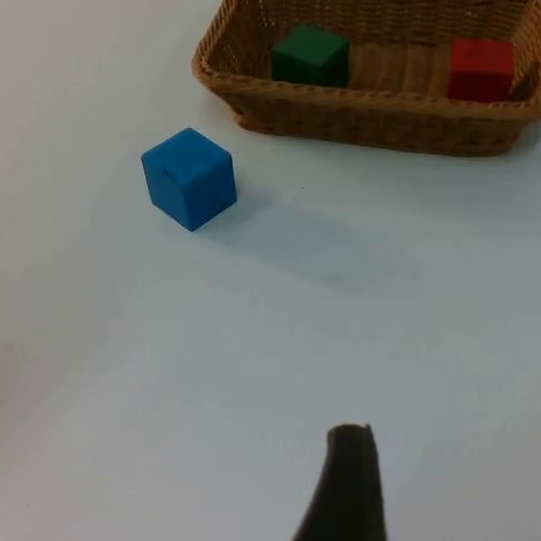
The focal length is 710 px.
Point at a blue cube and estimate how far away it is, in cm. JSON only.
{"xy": [190, 175], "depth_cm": 52.1}
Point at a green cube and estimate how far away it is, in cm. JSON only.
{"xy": [311, 57], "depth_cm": 59.1}
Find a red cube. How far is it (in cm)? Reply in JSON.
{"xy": [482, 75], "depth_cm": 56.9}
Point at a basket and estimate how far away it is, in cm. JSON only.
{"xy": [401, 26], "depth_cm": 68.3}
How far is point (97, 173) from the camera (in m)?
0.597
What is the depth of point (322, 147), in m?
0.614
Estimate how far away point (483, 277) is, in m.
0.513
